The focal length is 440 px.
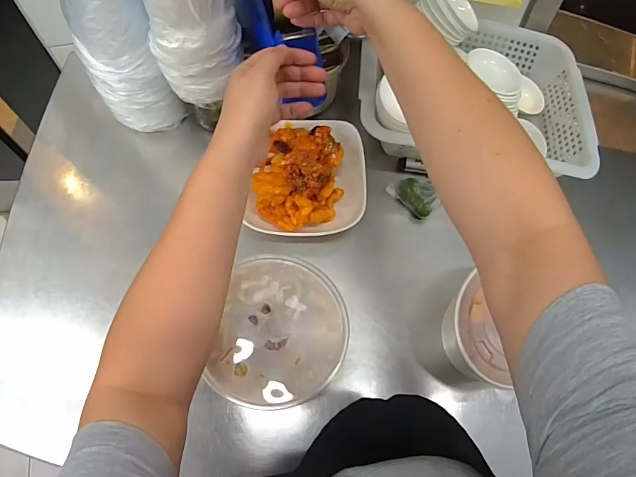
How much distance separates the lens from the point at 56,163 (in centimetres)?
54.0

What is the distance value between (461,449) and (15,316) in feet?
1.77

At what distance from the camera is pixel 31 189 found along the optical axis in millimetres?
524

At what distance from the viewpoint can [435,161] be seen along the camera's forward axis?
287 millimetres

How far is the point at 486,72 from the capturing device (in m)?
0.46

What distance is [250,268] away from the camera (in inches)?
16.62

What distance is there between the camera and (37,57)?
0.63m

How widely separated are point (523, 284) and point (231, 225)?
0.21 metres

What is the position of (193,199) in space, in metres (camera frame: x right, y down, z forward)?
(-0.091, -0.029, 0.310)

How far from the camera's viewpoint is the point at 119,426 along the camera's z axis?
0.23 meters

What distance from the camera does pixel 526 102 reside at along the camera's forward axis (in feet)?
1.90

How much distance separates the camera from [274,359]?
0.39 m

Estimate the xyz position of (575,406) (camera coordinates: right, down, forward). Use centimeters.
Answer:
(12.0, 7.6, 16.4)

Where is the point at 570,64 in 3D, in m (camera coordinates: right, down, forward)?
(0.368, -0.239, 0.509)
